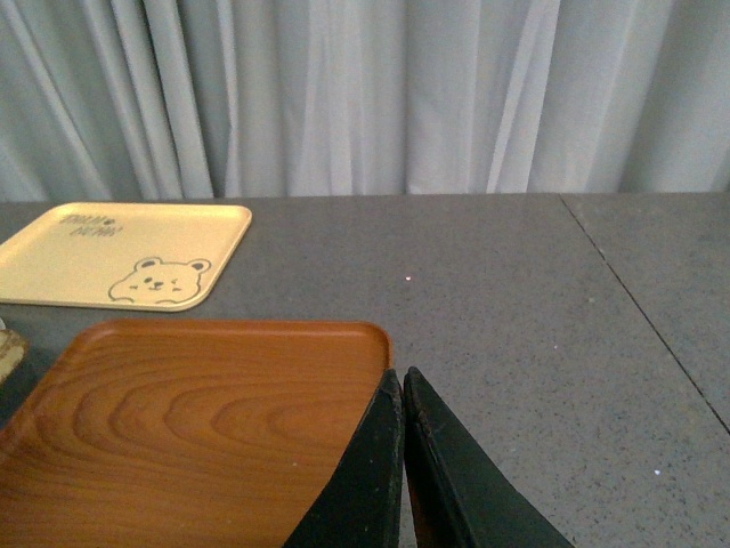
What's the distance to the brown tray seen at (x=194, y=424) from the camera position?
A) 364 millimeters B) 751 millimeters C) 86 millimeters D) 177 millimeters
A
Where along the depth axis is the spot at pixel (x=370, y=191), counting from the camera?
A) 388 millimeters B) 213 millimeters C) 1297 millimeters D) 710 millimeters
D
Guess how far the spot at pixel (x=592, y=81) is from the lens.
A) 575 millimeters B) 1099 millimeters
A
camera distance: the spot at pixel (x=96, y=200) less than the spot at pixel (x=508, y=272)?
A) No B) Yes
A
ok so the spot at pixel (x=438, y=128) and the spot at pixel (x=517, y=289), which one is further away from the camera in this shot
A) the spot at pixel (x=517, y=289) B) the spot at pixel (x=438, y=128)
B
